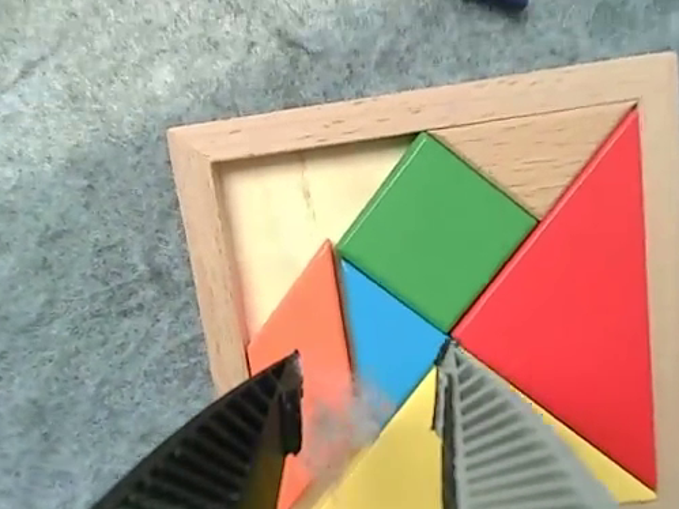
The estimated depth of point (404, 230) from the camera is 14.8 cm.
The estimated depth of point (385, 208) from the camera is 14.8 cm.
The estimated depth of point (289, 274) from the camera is 15.9 cm.
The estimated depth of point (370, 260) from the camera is 15.0 cm.
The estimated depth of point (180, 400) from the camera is 16.7 cm.
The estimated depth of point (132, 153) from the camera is 15.9 cm.
